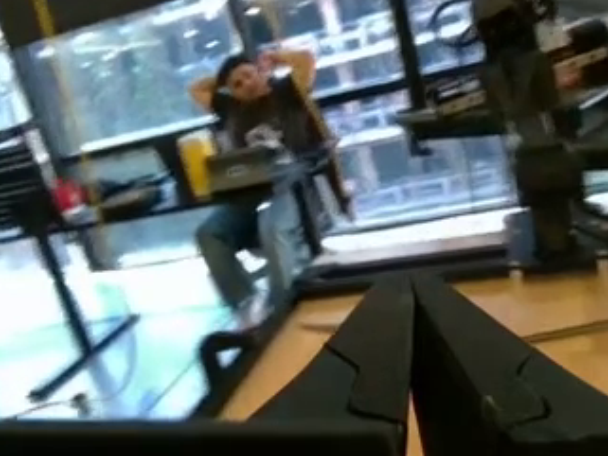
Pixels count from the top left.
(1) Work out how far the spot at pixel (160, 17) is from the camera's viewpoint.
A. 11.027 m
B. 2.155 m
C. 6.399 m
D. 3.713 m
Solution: D. 3.713 m
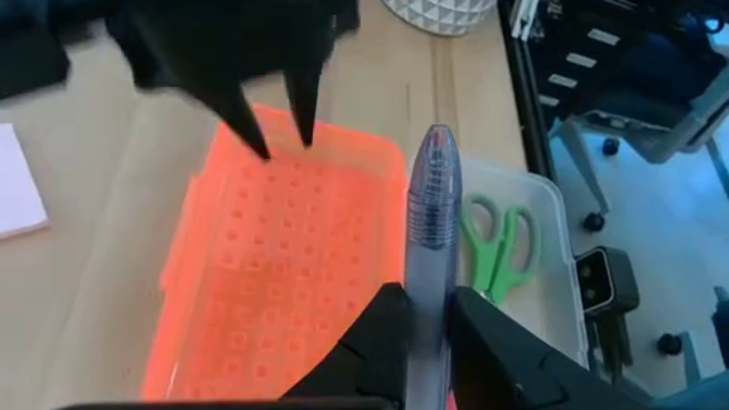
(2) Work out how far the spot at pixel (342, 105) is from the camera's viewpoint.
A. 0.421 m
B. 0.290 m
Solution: A. 0.421 m
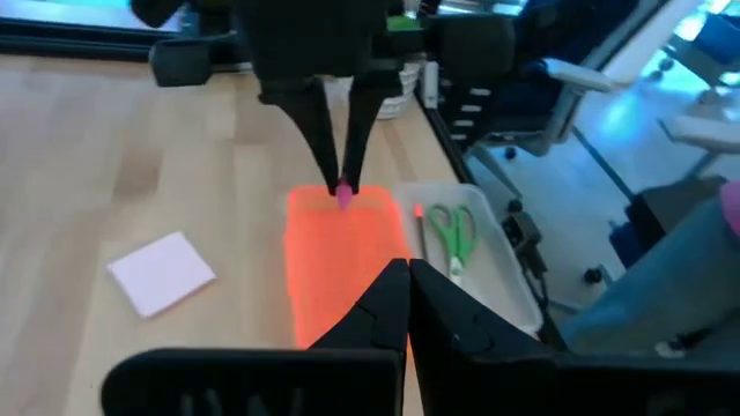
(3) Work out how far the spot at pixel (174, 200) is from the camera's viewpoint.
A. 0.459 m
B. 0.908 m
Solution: A. 0.459 m
